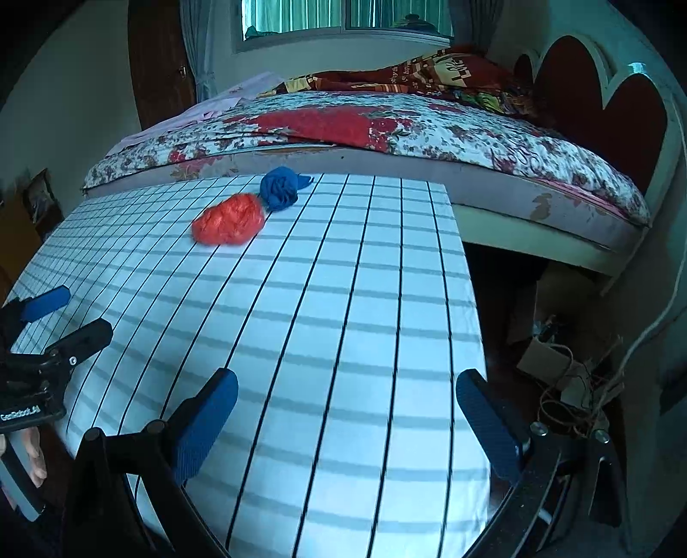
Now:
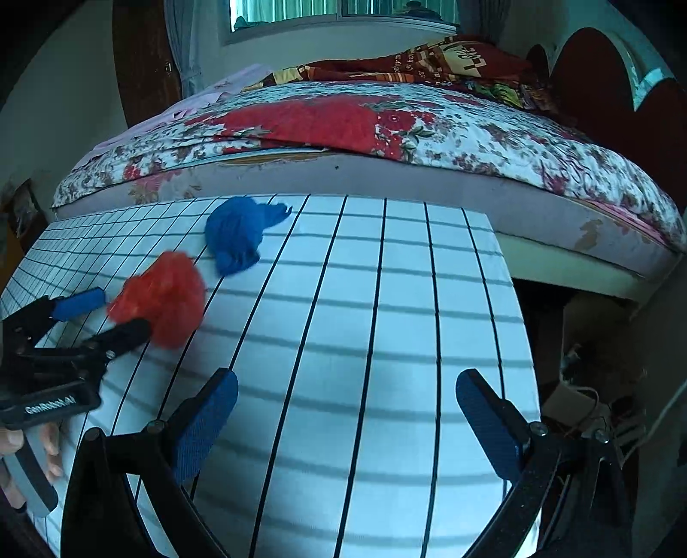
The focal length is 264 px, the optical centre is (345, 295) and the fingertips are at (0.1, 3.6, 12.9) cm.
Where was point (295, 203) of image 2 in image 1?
[313, 178]
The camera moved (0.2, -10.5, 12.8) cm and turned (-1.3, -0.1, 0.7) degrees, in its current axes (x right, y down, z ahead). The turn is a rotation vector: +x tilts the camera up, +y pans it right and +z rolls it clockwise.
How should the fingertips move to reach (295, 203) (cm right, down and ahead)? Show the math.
Match in image 1: (313, 178)
Lens distortion: too large to triangulate
Estimated depth: about 28.6 cm
Right of the camera: about -5.7 cm
Down from the camera: about -10.6 cm
Offset = (right, down, depth) - fingertips = (-5.7, -10.6, 28.6) - (0.1, 3.6, 12.9) = (-5.8, -14.2, 15.7) cm
Between the fingers? no
